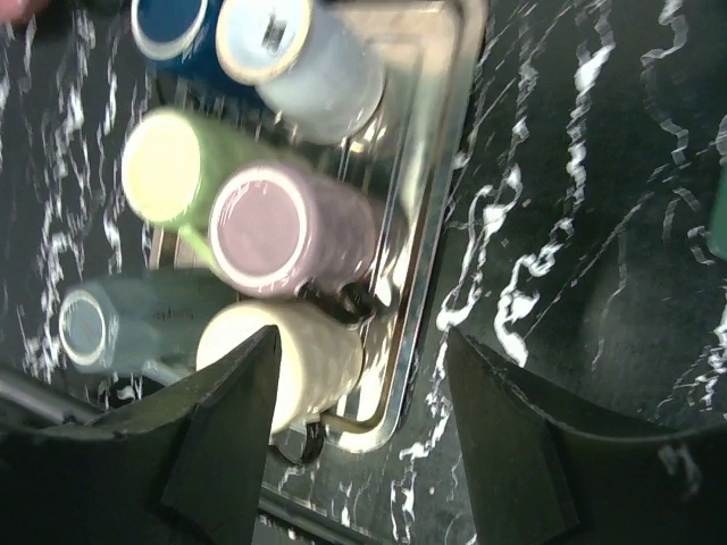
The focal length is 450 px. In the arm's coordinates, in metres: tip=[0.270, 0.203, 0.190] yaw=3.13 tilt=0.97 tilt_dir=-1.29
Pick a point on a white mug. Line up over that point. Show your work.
White mug: pixel (322, 360)
Going straight down, the gripper lands at: (465, 312)
Offset right in the image ≈ -0.079 m
Offset up in the image ≈ -0.027 m
Image right, in the arm's axes = (cos(yaw), sin(yaw)) = (cos(3.13), sin(3.13)) = (-1.000, 0.012)
Image up, in the arm's axes = (-sin(yaw), cos(yaw)) = (-0.012, -1.000)
Move = offset right × image right + offset up × image up = -0.079 × (-1.000, 0.012) + (-0.027) × (-0.012, -1.000) = (0.079, 0.026) m
Target = tip + move = (0.270, 0.203) + (0.079, 0.026) = (0.349, 0.229) m
Distance to move = √(0.079² + 0.026²) = 0.083 m
Lined up before the move (within 0.02 m)? 0.083 ≥ 0.02, so no
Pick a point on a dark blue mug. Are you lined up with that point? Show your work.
Dark blue mug: pixel (173, 31)
Going straight down, the gripper lands at: (465, 312)
Offset right in the image ≈ -0.171 m
Offset up in the image ≈ 0.192 m
Image right, in the arm's axes = (cos(yaw), sin(yaw)) = (cos(3.13), sin(3.13)) = (-1.000, 0.012)
Image up, in the arm's axes = (-sin(yaw), cos(yaw)) = (-0.012, -1.000)
Move = offset right × image right + offset up × image up = -0.171 × (-1.000, 0.012) + 0.192 × (-0.012, -1.000) = (0.169, -0.194) m
Target = tip + move = (0.270, 0.203) + (0.169, -0.194) = (0.439, 0.009) m
Distance to move = √(0.169² + (-0.194)²) = 0.257 m
Lined up (within 0.02 m)? 0.257 ≥ 0.02, so no
